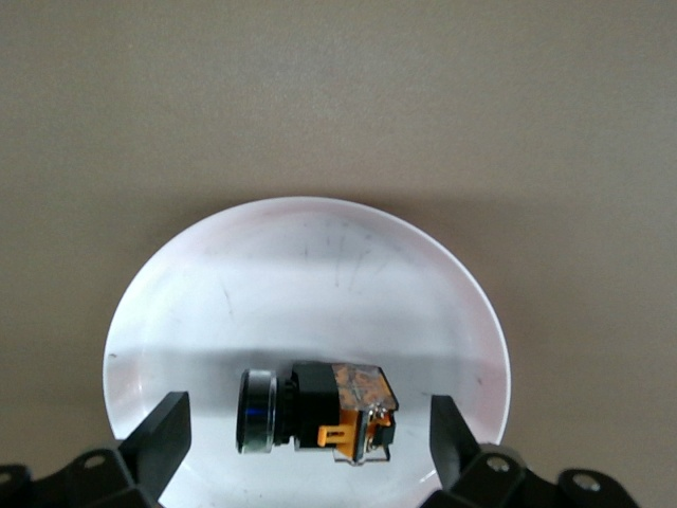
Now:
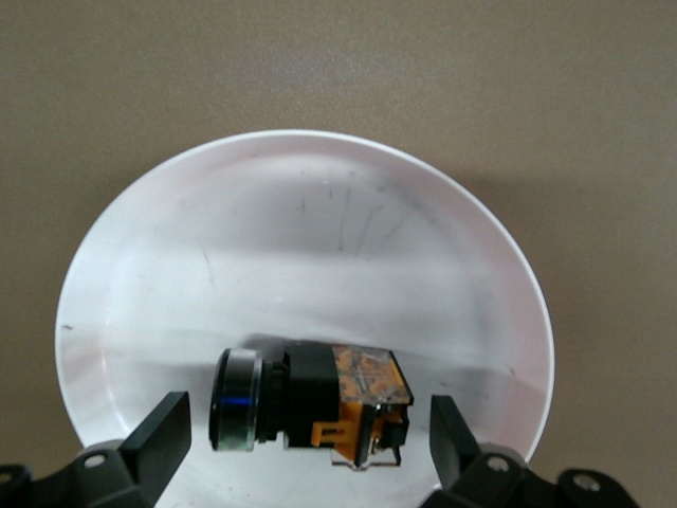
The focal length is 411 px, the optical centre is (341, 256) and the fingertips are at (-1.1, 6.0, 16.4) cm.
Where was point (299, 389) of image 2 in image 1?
[307, 400]
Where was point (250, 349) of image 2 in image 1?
[265, 369]
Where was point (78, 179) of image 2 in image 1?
[120, 231]
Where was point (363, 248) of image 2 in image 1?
[355, 284]
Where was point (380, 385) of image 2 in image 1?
[372, 395]
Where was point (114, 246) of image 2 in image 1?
[152, 288]
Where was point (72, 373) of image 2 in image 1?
[115, 393]
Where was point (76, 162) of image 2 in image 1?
[118, 218]
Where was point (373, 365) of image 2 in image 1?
[366, 379]
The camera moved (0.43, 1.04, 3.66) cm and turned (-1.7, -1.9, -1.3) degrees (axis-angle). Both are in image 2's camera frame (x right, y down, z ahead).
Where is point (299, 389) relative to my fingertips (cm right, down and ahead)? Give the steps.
Same point in image 1: (307, 400)
Lens distortion: small
Corrected for the turn = (307, 400) rotated by (1.7, 1.9, 1.3) degrees = (318, 385)
Parallax in x = 318 - 299 = 19 px
Pixels from centre = 318 - 341 = -23 px
Depth = (focal length * move right - pixels from centre * move ahead) / parallax = (411 * 0.43 - (-23) * 3.66) / 19 = (176.73 - (-84.18)) / 19 = 260.91 / 19 = 13.7 cm
Right of the camera = (x - centre x) * depth / focal length = (299 - 341) * 13.7 / 411 = -1.4 cm
Down from the camera = (y - centre y) * depth / focal length = (389 - 256) * 13.7 / 411 = 4.4 cm
Offset = (right, down, depth) - fingertips = (-1.4, 4.4, 13.7) - (-1.1, 6.0, 16.4) = (-0.3, -1.6, -2.7) cm
Between the fingers? no
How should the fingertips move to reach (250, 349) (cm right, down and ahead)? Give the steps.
Same point in image 1: (265, 369)
Lens distortion: small
Corrected for the turn = (265, 369) rotated by (1.7, 1.9, 1.3) degrees = (277, 354)
Parallax in x = 277 - 250 = 27 px
Pixels from centre = 277 - 341 = -64 px
Depth = (focal length * move right - pixels from centre * move ahead) / parallax = (411 * 0.43 - (-64) * 3.66) / 27 = (176.73 - (-234.24)) / 27 = 410.97 / 27 = 15.2 cm
Right of the camera = (x - centre x) * depth / focal length = (250 - 341) * 15.2 / 411 = -3.4 cm
Down from the camera = (y - centre y) * depth / focal length = (349 - 256) * 15.2 / 411 = 3.4 cm
Offset = (right, down, depth) - fingertips = (-3.4, 3.4, 15.2) - (-1.1, 6.0, 16.4) = (-2.3, -2.6, -1.2) cm
Between the fingers? no
